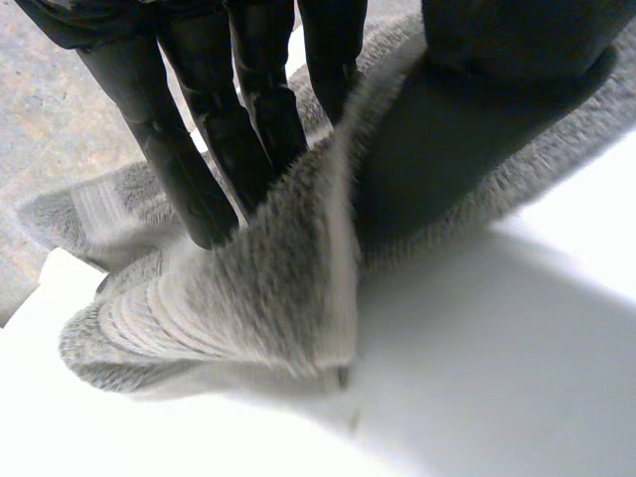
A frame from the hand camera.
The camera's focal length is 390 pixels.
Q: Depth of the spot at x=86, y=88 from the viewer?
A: 54.9cm.
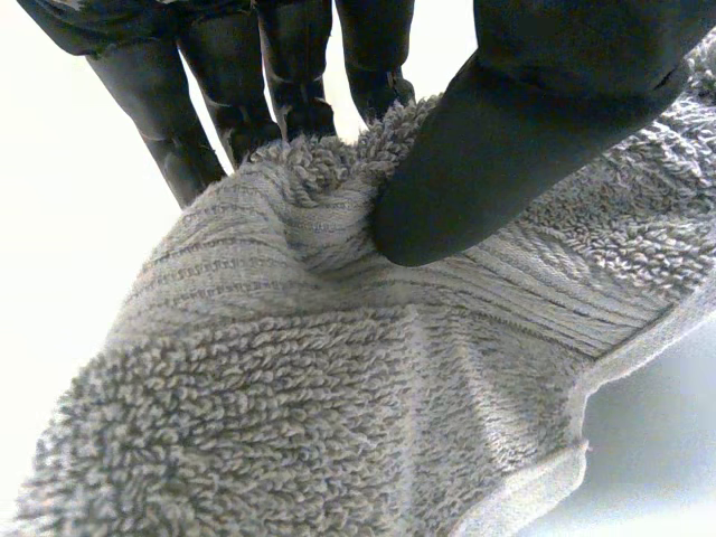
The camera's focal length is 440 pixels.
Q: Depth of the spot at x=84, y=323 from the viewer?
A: 53.8cm.
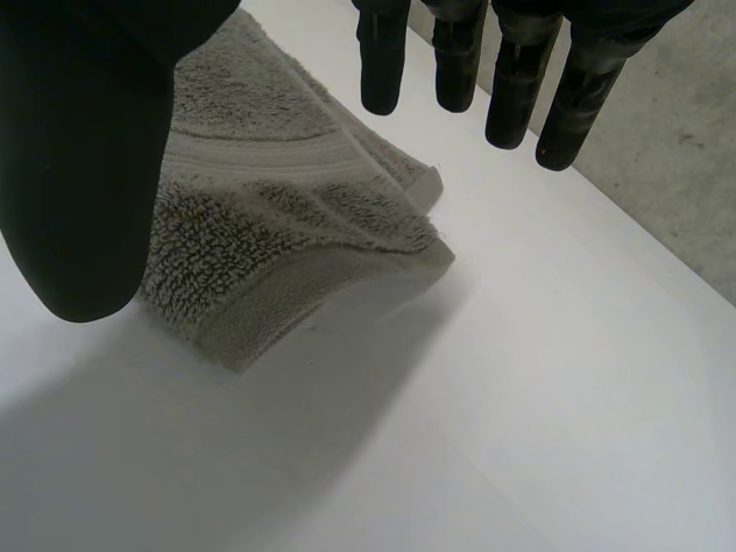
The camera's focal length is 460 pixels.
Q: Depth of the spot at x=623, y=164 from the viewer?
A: 58.9cm.
